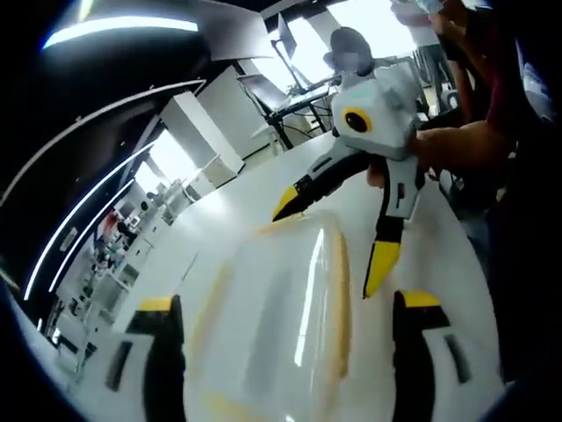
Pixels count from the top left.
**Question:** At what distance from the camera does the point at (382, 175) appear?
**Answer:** about 180 mm

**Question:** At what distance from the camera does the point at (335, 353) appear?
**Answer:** about 137 mm

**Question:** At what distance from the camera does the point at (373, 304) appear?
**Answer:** about 157 mm

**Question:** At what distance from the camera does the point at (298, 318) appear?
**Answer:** about 191 mm

